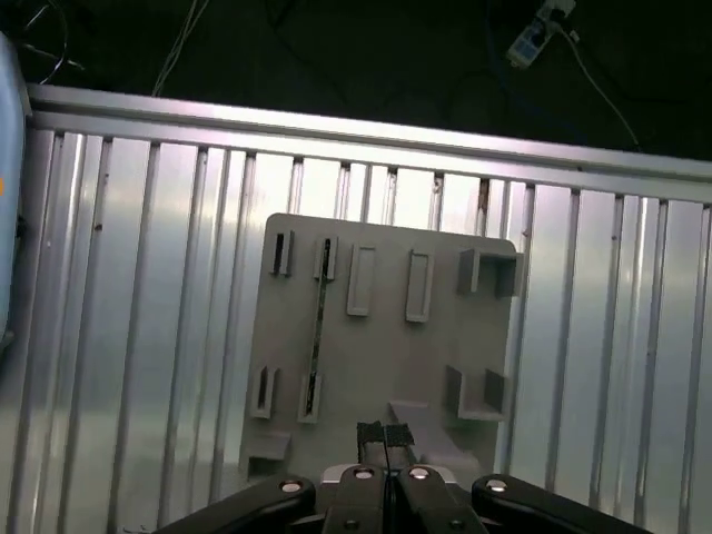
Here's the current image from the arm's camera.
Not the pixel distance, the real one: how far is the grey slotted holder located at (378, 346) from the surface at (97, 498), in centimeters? 26.1 cm
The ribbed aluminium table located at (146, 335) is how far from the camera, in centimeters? 36.0 cm
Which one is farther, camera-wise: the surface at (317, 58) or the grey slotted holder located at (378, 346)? the surface at (317, 58)
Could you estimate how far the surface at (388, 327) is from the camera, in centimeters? 35.8 cm
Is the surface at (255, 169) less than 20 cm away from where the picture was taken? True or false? false
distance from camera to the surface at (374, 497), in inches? 4.0 in
